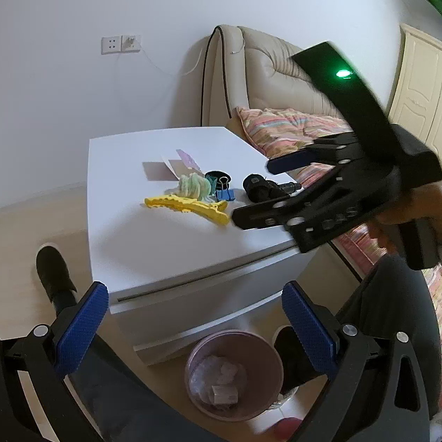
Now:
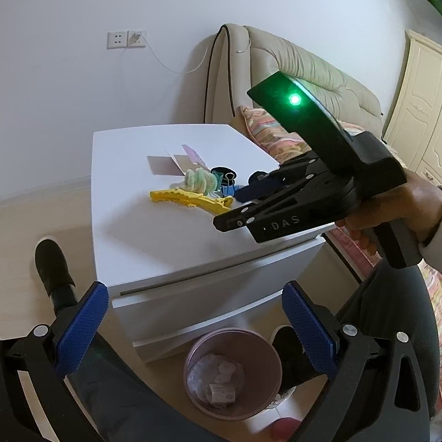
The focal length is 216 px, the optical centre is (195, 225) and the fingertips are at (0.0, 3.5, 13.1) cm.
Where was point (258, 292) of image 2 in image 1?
[257, 294]
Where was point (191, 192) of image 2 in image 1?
[185, 197]
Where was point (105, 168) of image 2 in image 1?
[101, 175]
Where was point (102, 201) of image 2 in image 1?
[99, 210]
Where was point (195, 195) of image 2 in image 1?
[189, 200]
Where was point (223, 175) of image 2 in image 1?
[217, 179]
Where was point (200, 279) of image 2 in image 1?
[196, 284]
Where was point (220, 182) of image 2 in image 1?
[214, 187]
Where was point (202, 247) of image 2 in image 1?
[195, 253]
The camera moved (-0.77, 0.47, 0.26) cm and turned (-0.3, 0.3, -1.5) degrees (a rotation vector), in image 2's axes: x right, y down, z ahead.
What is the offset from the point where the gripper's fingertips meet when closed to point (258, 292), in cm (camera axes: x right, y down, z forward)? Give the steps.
Same point in image 1: (257, 294)
Lens distortion: small
With the camera's turn undone = (257, 294) rotated by (0.3, -0.3, 1.5) degrees = (254, 294)
Disparity in x = 254 − 258 = -4 px, too small to triangulate
Depth ≈ 35.9 cm
Right of the camera ≈ 11.1 cm
Down from the camera ≈ 11.9 cm
Offset = (right, down, depth) − fingertips = (11.1, 11.9, 35.9) − (0.0, 3.5, 13.1) = (11.1, 8.4, 22.8) cm
Between the fingers? no
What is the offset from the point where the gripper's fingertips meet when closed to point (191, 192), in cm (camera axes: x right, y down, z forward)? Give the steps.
Same point in image 1: (185, 197)
Lens distortion: small
With the camera's turn undone = (185, 197) rotated by (0.3, -0.3, 1.5) degrees = (185, 196)
Disparity in x = 185 − 191 = -6 px, too small to triangulate
Depth ≈ 26.7 cm
Right of the camera ≈ -0.4 cm
Down from the camera ≈ -4.2 cm
Offset = (right, down, depth) − fingertips = (-0.4, -4.2, 26.7) − (0.0, 3.5, 13.1) = (-0.4, -7.7, 13.6) cm
Between the fingers? no
